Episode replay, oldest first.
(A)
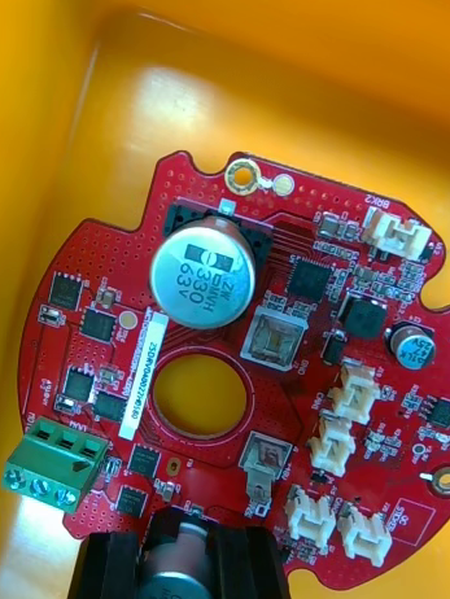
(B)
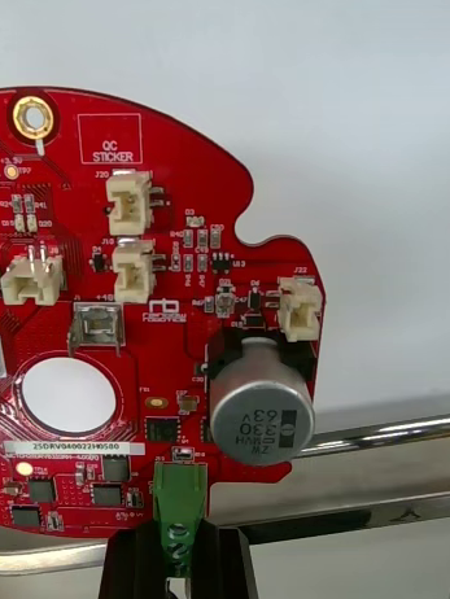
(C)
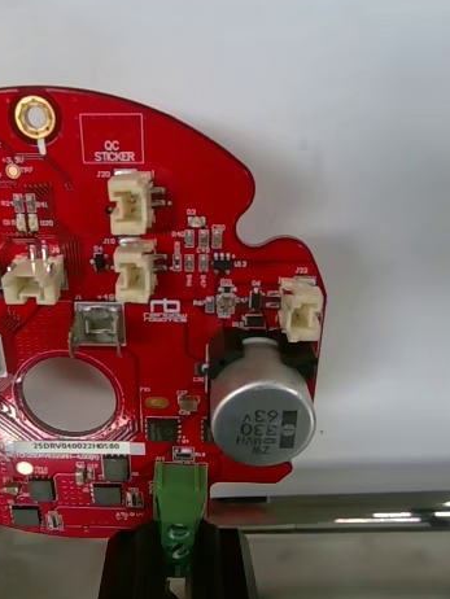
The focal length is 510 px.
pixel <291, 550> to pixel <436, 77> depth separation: 0.027 m.
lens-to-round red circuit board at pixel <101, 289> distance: 0.097 m.
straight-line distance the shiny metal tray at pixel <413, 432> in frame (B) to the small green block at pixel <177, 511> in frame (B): 0.132 m.
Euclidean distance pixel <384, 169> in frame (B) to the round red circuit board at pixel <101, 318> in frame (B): 0.116 m.
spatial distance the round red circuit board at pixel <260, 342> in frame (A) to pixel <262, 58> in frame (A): 0.055 m.
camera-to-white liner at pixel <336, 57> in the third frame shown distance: 0.097 m.
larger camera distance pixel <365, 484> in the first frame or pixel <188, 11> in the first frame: Pixel <365, 484> in the first frame.
